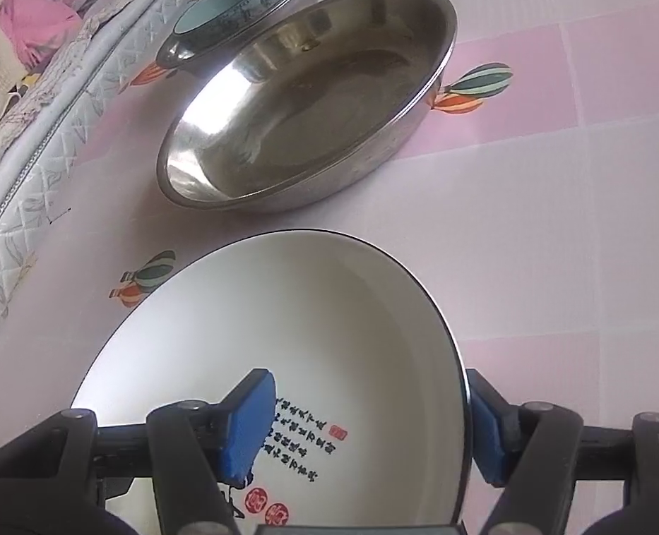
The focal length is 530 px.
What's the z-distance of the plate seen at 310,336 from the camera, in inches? 7.1 inches.
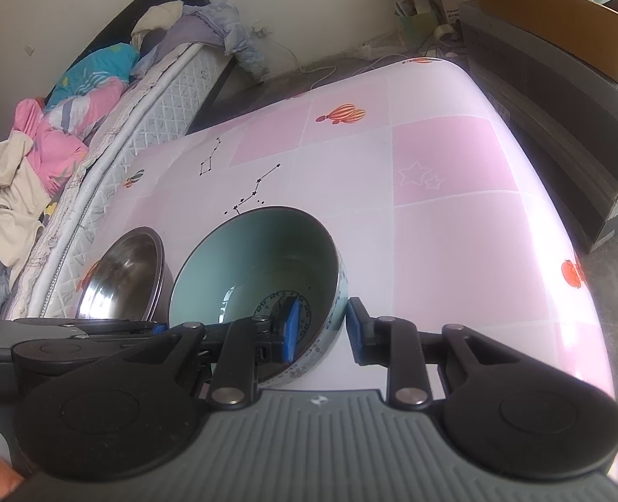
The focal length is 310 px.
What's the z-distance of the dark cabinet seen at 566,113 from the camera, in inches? 15.6 inches.
